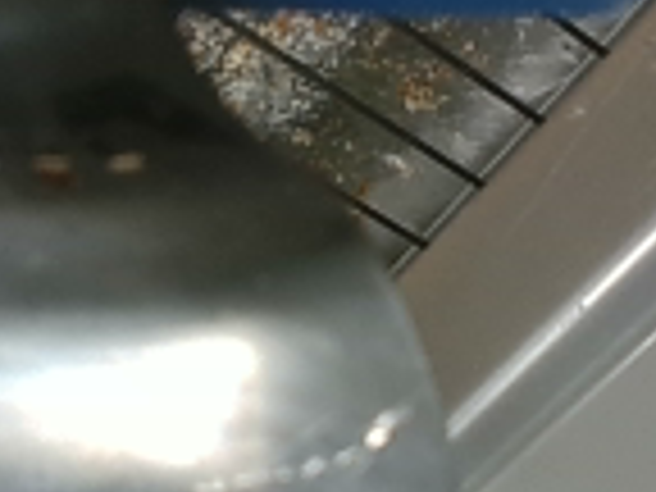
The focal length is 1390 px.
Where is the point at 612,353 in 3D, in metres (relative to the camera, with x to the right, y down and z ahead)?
(0.034, 0.013, 0.169)

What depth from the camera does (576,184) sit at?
0.555 feet

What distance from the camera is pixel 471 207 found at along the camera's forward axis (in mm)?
180

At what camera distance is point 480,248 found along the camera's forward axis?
177mm

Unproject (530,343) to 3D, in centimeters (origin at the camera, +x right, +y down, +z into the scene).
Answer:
(2.5, 1.2, 16.9)

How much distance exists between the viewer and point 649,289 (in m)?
0.164

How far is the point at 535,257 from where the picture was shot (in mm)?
171

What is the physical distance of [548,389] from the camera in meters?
0.171

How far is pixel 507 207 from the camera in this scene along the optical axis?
6.92 inches

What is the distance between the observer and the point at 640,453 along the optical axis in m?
0.178

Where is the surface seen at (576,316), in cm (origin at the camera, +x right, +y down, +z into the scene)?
(3.0, 0.8, 16.6)

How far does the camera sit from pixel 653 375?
6.72 inches
